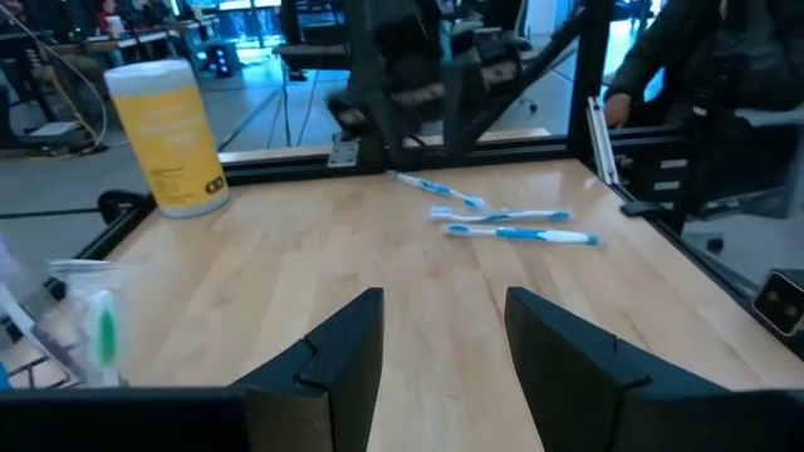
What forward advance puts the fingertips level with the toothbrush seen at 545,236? 371 millimetres forward.
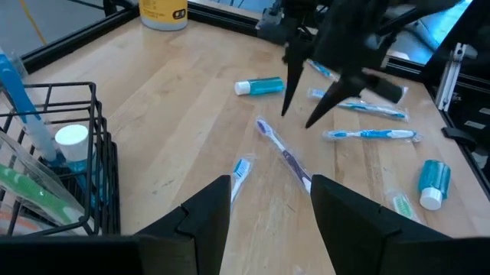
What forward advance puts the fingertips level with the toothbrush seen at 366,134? 295 millimetres forward.
